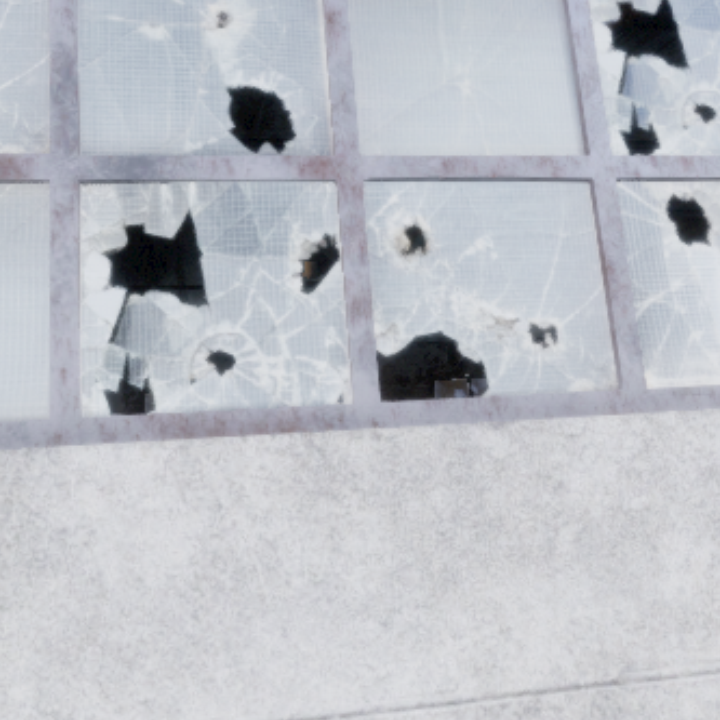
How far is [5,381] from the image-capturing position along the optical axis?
9684mm

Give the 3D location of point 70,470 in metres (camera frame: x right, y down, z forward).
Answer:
(-1.00, 0.38, 2.30)

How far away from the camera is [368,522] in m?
2.50

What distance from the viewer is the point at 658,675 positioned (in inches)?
104

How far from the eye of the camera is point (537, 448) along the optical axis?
2686mm

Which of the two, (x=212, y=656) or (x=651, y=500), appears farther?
(x=651, y=500)

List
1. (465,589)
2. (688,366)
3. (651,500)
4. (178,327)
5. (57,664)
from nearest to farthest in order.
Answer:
(57,664)
(465,589)
(651,500)
(178,327)
(688,366)

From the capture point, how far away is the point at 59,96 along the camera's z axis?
2.55m

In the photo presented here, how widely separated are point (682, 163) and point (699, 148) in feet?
22.9

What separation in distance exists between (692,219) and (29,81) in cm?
1172

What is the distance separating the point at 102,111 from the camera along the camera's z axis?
238 inches

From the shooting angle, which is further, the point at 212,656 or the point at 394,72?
the point at 394,72

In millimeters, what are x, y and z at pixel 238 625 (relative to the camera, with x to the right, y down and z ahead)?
(-421, 901, 2350)

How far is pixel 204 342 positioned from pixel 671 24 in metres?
13.8

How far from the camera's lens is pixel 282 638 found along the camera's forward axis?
2375 mm

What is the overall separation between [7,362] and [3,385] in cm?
43

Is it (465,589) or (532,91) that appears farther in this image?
(532,91)

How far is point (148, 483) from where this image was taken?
2.35m

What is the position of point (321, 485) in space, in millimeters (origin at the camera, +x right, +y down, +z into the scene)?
(-150, 446, 2484)

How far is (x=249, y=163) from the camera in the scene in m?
2.68

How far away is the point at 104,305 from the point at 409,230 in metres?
6.76

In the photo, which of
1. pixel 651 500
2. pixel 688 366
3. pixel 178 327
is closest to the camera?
pixel 651 500

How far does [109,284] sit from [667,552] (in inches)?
488
